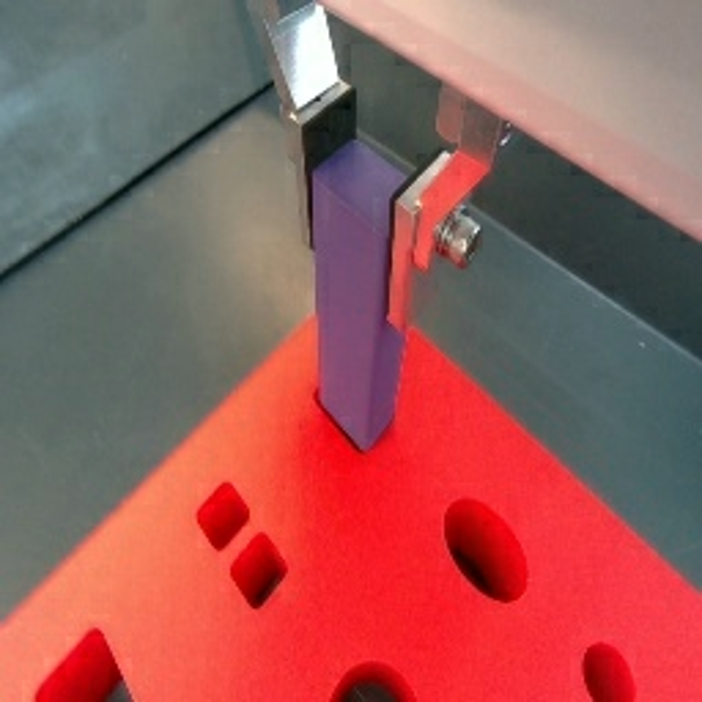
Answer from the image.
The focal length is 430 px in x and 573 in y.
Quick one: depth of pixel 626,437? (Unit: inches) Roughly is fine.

~10 inches

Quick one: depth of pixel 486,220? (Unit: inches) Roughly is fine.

~13 inches

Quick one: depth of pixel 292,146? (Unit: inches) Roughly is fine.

~5 inches

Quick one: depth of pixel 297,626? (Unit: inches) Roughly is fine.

~6 inches

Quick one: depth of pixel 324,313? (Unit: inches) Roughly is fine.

~6 inches

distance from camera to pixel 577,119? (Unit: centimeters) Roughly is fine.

~7 centimeters

